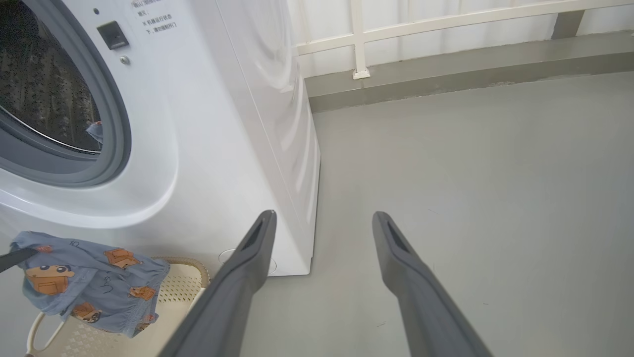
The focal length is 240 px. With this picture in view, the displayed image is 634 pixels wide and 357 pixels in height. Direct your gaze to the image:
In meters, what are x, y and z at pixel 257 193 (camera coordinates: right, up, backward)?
(-0.075, -0.020, -0.310)

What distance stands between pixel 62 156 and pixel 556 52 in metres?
1.40

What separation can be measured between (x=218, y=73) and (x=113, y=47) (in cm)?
10.6

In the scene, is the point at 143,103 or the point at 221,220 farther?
the point at 221,220

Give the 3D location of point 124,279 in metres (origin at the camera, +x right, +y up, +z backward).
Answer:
(-0.269, -0.142, -0.330)

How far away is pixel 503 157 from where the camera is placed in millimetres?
579

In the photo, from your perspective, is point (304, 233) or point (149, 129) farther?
point (304, 233)

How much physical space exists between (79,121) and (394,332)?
2.396ft

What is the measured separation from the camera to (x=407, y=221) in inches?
19.89

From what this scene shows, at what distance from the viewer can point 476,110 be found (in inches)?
29.90

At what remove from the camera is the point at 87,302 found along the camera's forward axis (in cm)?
29.6

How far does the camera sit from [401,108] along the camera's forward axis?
0.87 meters

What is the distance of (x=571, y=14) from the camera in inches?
34.41

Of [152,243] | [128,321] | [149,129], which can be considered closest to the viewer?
[149,129]

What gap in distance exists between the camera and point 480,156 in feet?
1.98

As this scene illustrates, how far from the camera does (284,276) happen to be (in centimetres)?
47.1

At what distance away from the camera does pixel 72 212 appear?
1.272 ft

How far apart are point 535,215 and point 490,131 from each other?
30.9 cm

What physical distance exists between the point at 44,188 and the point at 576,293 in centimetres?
82.3

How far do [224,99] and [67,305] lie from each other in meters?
0.30

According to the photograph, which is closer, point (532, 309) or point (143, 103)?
point (143, 103)

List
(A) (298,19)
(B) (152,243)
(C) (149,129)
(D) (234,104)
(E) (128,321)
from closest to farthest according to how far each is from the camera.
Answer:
(D) (234,104), (C) (149,129), (E) (128,321), (B) (152,243), (A) (298,19)

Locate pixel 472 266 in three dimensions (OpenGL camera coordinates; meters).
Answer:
(0.267, -0.150, -0.405)
